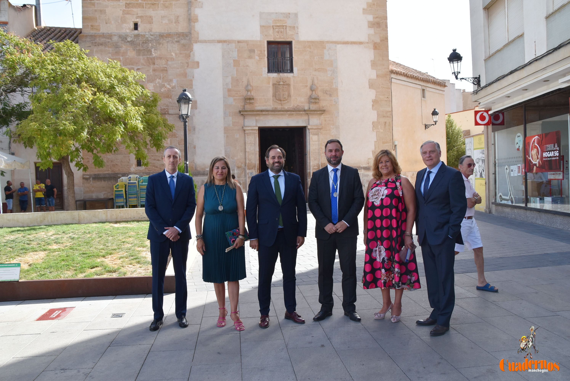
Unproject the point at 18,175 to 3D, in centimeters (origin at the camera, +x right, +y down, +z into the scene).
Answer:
(-1168, -66, 1897)

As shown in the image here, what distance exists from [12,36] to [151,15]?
5.68 meters

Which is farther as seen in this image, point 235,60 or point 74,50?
point 235,60

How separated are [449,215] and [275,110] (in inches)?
592

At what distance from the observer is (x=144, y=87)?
57.4 feet

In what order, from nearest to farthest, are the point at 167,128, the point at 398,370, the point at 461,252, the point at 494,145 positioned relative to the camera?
the point at 398,370, the point at 461,252, the point at 494,145, the point at 167,128

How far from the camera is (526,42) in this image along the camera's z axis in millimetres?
11148

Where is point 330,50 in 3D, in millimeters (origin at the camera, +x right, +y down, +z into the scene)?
(2009, -6188, 19125)

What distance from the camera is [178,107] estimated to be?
57.2ft

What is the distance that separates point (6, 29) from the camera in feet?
65.2

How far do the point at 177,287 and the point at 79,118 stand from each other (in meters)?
10.6

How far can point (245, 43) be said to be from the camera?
1859cm

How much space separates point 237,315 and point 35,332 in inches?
84.0

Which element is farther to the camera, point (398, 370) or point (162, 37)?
point (162, 37)

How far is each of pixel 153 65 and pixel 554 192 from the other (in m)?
15.3

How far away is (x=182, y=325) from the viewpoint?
4.62 meters

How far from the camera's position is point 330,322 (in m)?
4.66

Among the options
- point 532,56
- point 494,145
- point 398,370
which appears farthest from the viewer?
point 494,145

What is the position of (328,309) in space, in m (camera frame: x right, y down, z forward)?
(0.48, 1.32, 4.79)

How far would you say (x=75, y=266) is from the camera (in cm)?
734

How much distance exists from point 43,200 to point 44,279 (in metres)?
13.8

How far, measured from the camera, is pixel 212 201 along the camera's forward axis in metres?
4.59

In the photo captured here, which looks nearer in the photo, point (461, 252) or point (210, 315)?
point (210, 315)
